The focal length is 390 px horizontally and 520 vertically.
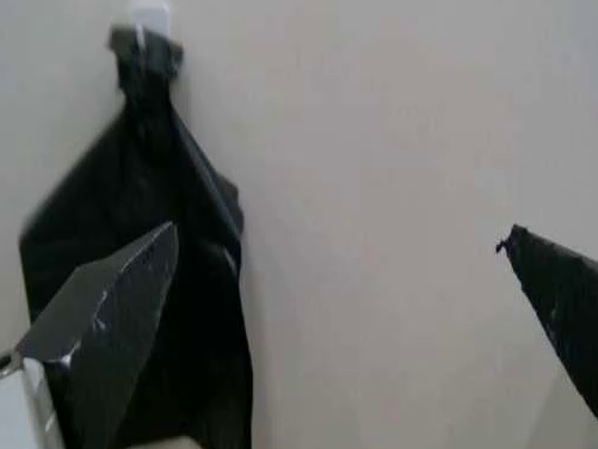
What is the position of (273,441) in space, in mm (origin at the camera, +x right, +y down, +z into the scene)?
(-37, 236, 557)

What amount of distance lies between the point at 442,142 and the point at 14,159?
55.3cm

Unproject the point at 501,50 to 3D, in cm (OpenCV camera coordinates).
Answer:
(25.3, -16.3, 47.9)

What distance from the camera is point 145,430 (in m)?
0.535

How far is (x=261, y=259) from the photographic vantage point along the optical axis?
517 mm

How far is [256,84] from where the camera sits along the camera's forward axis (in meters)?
0.483

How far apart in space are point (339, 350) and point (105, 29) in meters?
0.434

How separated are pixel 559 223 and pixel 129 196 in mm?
564

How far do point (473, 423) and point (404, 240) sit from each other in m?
0.233

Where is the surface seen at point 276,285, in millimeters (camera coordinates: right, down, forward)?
(-32, 62, 522)

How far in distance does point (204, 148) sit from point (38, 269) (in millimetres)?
221

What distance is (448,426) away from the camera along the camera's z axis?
55.4cm

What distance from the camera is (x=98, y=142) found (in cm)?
46.1

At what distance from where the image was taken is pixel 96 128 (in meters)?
0.490

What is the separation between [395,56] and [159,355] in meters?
0.427

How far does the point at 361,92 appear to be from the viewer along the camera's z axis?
0.486 metres

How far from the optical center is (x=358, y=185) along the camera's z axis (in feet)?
1.650

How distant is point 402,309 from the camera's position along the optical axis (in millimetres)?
528
